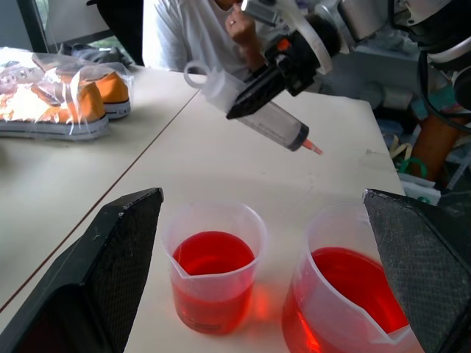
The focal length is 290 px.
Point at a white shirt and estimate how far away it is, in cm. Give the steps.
Position in the image: (184, 31)
Endpoints: (143, 39), (231, 39)
Size in pixels = 231 - 143 = 88 px
Actual size ≈ 27.1 cm
Depth = focal length × actual size / size in pixels = 290 × 27.1 / 88 = 89.3 cm
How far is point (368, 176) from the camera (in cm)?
43.7
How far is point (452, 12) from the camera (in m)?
0.244
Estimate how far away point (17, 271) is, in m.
0.262
